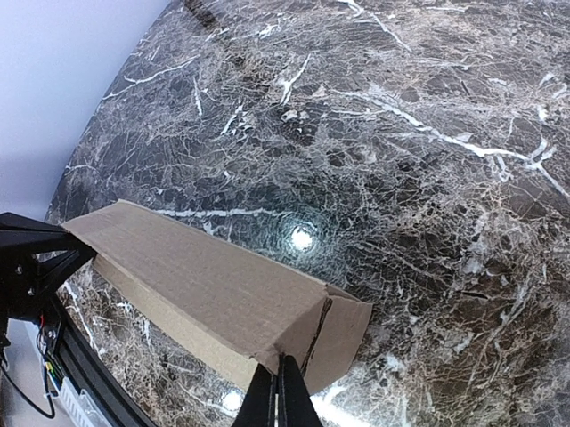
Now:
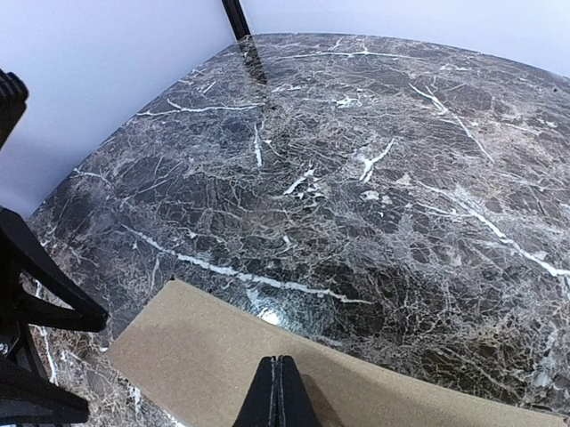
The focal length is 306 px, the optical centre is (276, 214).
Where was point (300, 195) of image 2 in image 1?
[233, 131]
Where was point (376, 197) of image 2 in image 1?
[295, 115]
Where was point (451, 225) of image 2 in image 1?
[365, 124]
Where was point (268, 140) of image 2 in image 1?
[205, 89]
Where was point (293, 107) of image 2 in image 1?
[223, 50]
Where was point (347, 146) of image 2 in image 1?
[269, 74]
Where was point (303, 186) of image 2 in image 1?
[235, 122]
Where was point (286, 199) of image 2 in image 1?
[223, 139]
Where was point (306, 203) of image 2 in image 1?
[238, 137]
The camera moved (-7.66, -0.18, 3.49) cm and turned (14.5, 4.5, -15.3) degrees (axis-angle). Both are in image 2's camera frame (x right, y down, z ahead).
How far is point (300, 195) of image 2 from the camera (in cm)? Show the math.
Match in image 1: (233, 131)
Lens distortion: small
Corrected for the turn = (233, 131) rotated by (-14.5, -4.5, 15.3) degrees = (223, 198)
Disparity in x = 223 − 300 = -77 px
Pixels from centre = 223 − 276 = -53 px
Depth = (focal length × move right − pixels from centre × move ahead) ÷ disparity = (306 × (-7.66) − (-53) × 3.49) ÷ (-77) = (-2343.96 − (-184.97)) ÷ (-77) = -2158.99 ÷ (-77) = 28.0 cm
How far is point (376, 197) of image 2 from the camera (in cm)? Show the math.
Match in image 1: (295, 115)
Lens distortion: small
Corrected for the turn = (295, 115) rotated by (-14.5, -4.5, 15.3) degrees = (285, 200)
Disparity in x = 285 − 376 = -91 px
Pixels from centre = 285 − 276 = 9 px
Depth = (focal length × move right − pixels from centre × move ahead) ÷ disparity = (306 × (-7.66) − 9 × 3.49) ÷ (-91) = (-2343.96 − 31.41) ÷ (-91) = -2375.37 ÷ (-91) = 26.1 cm
